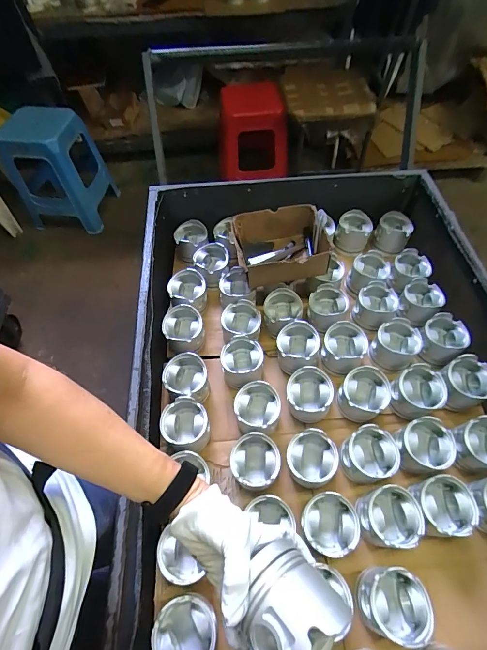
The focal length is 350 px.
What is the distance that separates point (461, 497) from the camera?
0.612m

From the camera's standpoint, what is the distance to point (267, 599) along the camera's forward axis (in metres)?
0.323

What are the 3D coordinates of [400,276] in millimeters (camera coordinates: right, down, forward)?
(402, -124, 884)

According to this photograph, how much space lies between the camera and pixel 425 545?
63.9 cm

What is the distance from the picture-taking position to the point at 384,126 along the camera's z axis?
2.178m

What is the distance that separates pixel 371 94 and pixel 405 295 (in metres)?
1.168

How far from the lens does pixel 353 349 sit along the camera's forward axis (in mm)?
777

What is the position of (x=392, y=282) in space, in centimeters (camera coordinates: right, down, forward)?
(39.0, -11.1, 90.2)

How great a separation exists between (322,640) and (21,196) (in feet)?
6.441

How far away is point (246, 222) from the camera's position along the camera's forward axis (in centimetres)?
86.9

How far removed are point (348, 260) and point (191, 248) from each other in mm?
448

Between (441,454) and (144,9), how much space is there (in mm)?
1798

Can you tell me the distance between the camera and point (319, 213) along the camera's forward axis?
2.576 ft

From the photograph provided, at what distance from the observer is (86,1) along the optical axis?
56.24 inches

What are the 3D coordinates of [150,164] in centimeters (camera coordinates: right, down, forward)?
(-51.6, -88.9, 191.5)

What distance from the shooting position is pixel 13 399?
299 mm

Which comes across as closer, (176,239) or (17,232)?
(176,239)

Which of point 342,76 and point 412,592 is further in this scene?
point 342,76

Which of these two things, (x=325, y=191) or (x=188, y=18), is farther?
(x=188, y=18)

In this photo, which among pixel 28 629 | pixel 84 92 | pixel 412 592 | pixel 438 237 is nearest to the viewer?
pixel 28 629

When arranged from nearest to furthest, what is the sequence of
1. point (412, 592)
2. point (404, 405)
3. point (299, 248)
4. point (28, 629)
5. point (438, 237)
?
1. point (28, 629)
2. point (412, 592)
3. point (404, 405)
4. point (299, 248)
5. point (438, 237)

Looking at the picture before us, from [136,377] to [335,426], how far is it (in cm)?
42.7

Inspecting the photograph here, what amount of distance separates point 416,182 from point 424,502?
0.795 meters
